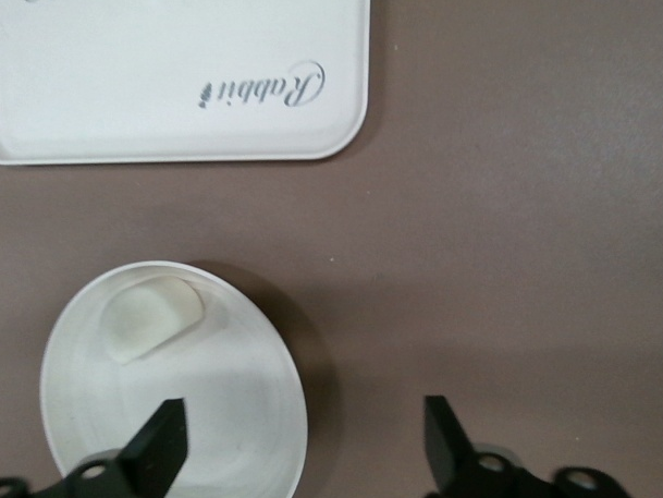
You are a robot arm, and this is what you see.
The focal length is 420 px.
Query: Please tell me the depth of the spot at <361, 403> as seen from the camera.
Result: 0.266 m
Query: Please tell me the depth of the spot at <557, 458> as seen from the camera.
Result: 0.239 m
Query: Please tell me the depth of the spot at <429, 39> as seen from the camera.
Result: 0.246 m
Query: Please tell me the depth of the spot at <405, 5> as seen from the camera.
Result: 0.249 m
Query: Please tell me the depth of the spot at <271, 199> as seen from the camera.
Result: 0.273 m
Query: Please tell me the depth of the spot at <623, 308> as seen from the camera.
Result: 0.228 m
